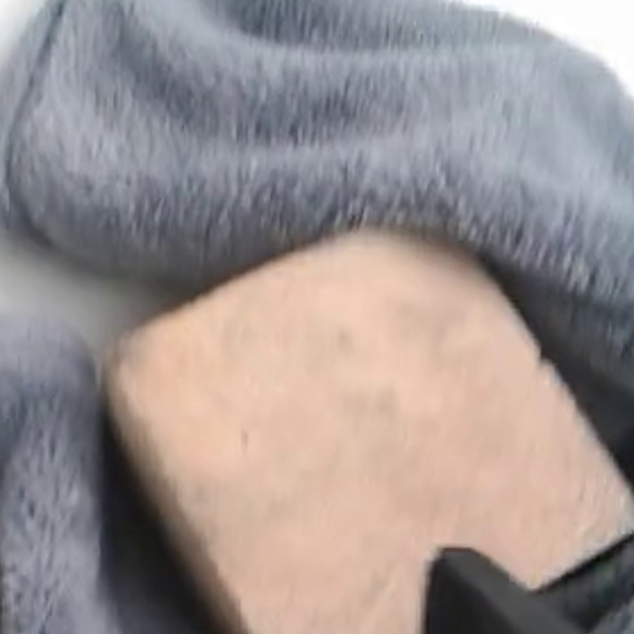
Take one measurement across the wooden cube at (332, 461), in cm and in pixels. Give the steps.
Actual span ≈ 8.2 cm
Endpoints: (180, 553), (534, 341)
Span in the image = √((534 - 180)² + (553 - 341)²) = 413 px
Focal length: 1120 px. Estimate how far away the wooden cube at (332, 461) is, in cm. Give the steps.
Depth = focal length × actual span / span in the image = 1120 × 8.2 / 413 = 22.2 cm
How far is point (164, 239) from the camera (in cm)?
25.6
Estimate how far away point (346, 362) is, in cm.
21.9
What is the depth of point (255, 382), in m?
0.216
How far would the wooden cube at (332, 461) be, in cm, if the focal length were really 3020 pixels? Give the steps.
Depth = focal length × actual span / span in the image = 3020 × 8.2 / 413 = 60.0 cm
